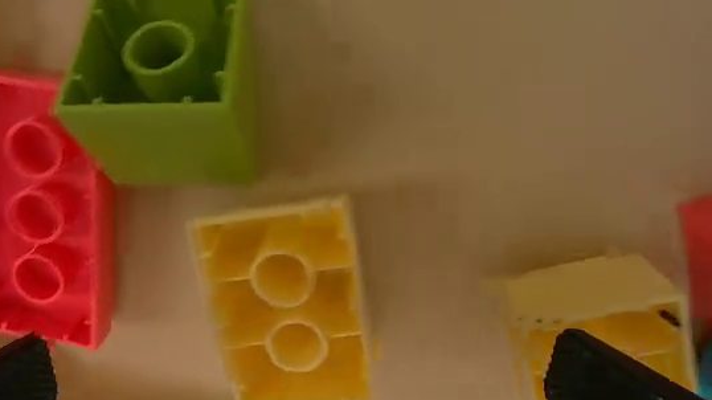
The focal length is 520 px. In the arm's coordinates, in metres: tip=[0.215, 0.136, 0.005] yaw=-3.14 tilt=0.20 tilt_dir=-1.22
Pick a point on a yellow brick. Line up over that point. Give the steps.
Yellow brick: at (282, 310)
Going straight down, the gripper lands at: (307, 314)
Offset right in the image ≈ -0.006 m
Offset up in the image ≈ 0.000 m
Image right, in the arm's axes = (cos(yaw), sin(yaw)) = (cos(-3.14), sin(-3.14)) = (-1.000, -0.002)
Image up, in the arm's axes = (-sin(yaw), cos(yaw)) = (0.002, -1.000)
Move = offset right · image right + offset up · image up = -0.006 · (-1.000, -0.002) + 0.000 · (0.002, -1.000) = (0.006, 0.000) m
Target = tip + move = (0.215, 0.136) + (0.006, 0.000) = (0.221, 0.136) m
Distance to move = √(0.006² + 0.000²) = 0.006 m
Lined up before the move (within 0.02 m)? 0.006 < 0.02, so yes
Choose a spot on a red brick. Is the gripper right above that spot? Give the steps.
Red brick: at (33, 215)
Going straight down, the gripper lands at: (307, 314)
Offset right in the image ≈ -0.069 m
Offset up in the image ≈ 0.015 m
Image right, in the arm's axes = (cos(yaw), sin(yaw)) = (cos(-3.14), sin(-3.14)) = (-1.000, -0.002)
Image up, in the arm's axes = (-sin(yaw), cos(yaw)) = (0.002, -1.000)
Move = offset right · image right + offset up · image up = -0.069 · (-1.000, -0.002) + 0.015 · (0.002, -1.000) = (0.069, -0.015) m
Target = tip + move = (0.215, 0.136) + (0.069, -0.015) = (0.284, 0.121) m
Distance to move = √(0.069² + (-0.015)²) = 0.071 m
Lined up (within 0.02 m)? 0.071 ≥ 0.02, so no
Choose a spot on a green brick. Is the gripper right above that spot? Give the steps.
Green brick: at (163, 82)
Going straight down, the gripper lands at: (307, 314)
Offset right in the image ≈ -0.028 m
Offset up in the image ≈ 0.049 m
Image right, in the arm's axes = (cos(yaw), sin(yaw)) = (cos(-3.14), sin(-3.14)) = (-1.000, -0.002)
Image up, in the arm's axes = (-sin(yaw), cos(yaw)) = (0.002, -1.000)
Move = offset right · image right + offset up · image up = -0.028 · (-1.000, -0.002) + 0.049 · (0.002, -1.000) = (0.028, -0.049) m
Target = tip + move = (0.215, 0.136) + (0.028, -0.049) = (0.243, 0.087) m
Distance to move = √(0.028² + (-0.049)²) = 0.056 m
Lined up (within 0.02 m)? 0.056 ≥ 0.02, so no
